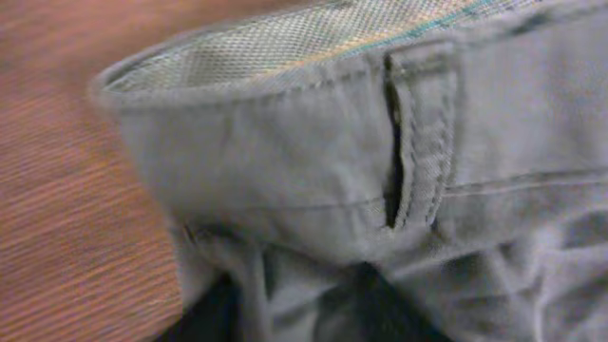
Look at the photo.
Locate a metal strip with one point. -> This image doesn't seem to have a metal strip in it.
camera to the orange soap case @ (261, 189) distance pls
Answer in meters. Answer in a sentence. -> I can't tell, because I don't see any orange soap case.
